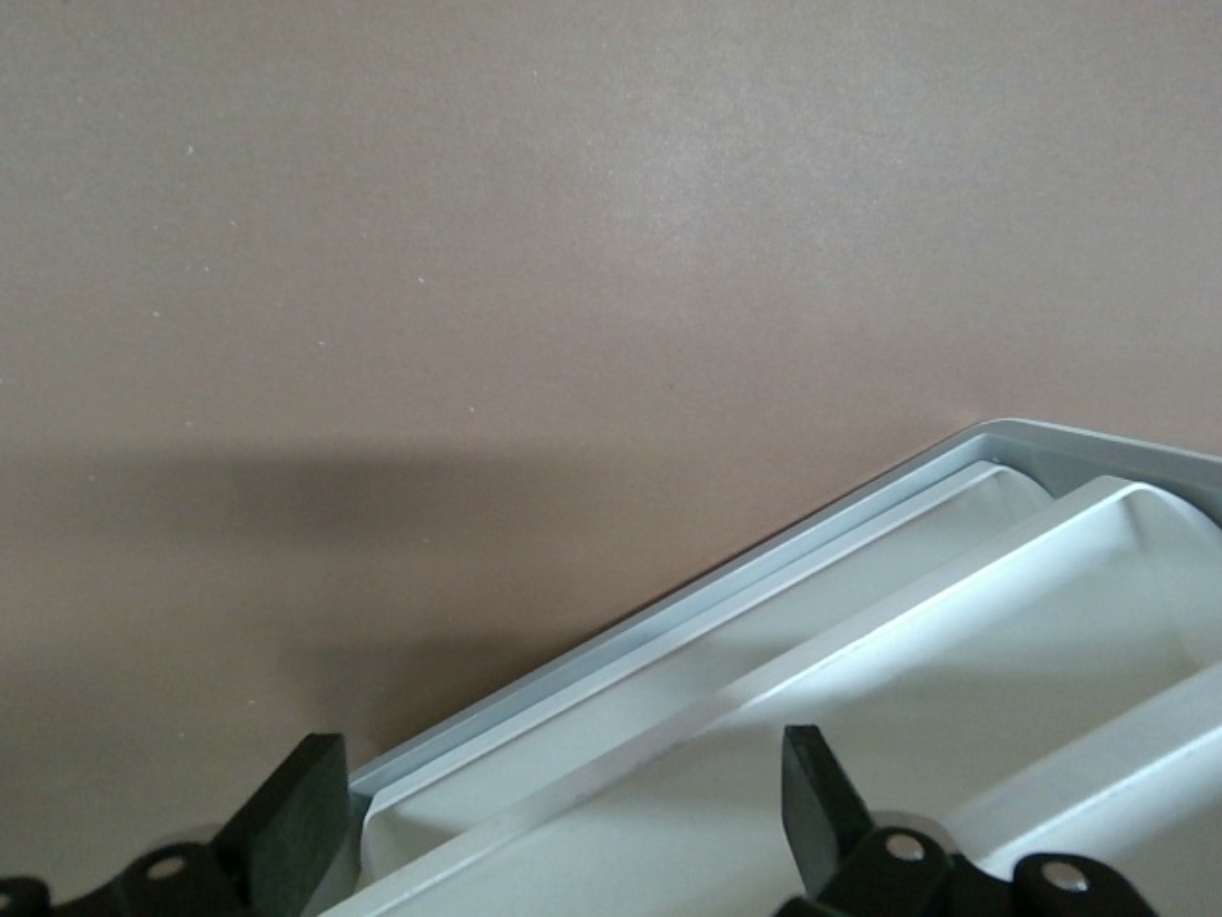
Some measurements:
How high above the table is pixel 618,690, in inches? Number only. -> 1.2
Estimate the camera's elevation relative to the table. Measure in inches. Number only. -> 10.0
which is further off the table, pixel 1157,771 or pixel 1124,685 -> pixel 1157,771
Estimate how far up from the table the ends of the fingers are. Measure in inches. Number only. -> 4.2
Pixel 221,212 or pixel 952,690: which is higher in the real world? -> pixel 952,690
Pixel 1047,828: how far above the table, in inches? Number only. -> 6.1
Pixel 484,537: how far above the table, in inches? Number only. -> 0.0
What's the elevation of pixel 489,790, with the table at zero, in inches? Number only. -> 1.4
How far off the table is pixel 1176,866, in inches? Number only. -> 6.2
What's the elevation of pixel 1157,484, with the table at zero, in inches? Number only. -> 3.6
